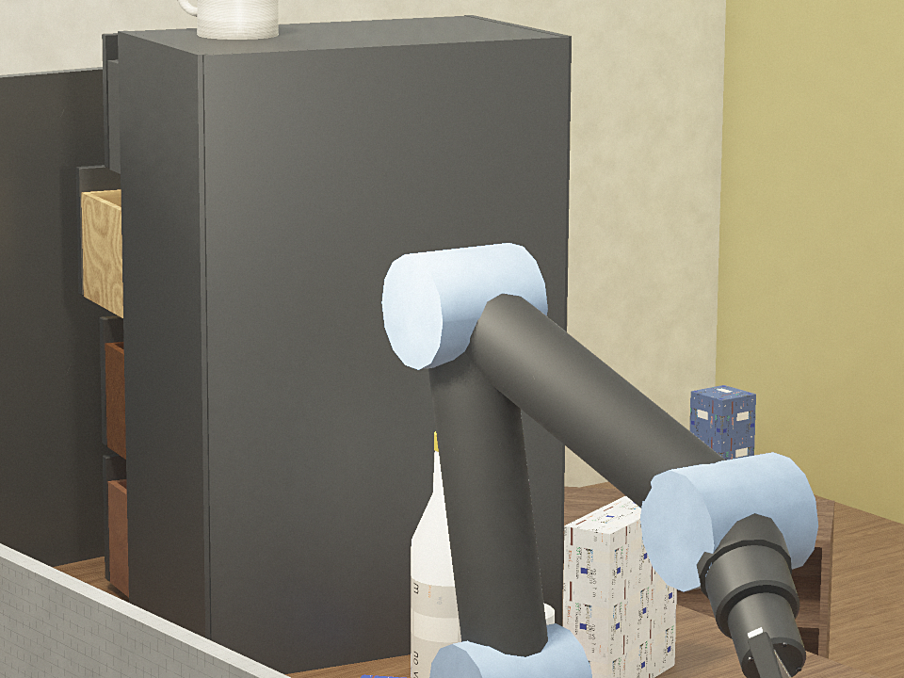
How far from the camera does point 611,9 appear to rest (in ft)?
22.59

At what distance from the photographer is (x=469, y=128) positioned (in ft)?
9.71

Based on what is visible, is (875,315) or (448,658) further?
(875,315)

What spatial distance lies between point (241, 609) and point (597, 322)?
4.15m

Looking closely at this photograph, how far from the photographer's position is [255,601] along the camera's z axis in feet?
9.71

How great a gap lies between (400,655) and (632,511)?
322 millimetres

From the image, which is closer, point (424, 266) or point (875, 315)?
point (424, 266)

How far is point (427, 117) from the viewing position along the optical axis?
293.6 cm

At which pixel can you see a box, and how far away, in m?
(617, 595), 2.887 m

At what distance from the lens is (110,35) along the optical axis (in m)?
3.10

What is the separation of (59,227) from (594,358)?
3.323ft

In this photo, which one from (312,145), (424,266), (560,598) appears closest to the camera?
(424,266)

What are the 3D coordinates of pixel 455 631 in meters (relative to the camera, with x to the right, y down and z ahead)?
(0.003, 0.299, 2.823)

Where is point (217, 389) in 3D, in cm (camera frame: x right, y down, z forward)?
(-24.5, 5.3, 288.9)

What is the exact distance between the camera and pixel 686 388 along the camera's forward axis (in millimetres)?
7266

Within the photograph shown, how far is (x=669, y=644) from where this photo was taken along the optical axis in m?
3.01

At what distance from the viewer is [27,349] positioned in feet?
10.97

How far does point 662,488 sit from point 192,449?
0.66m
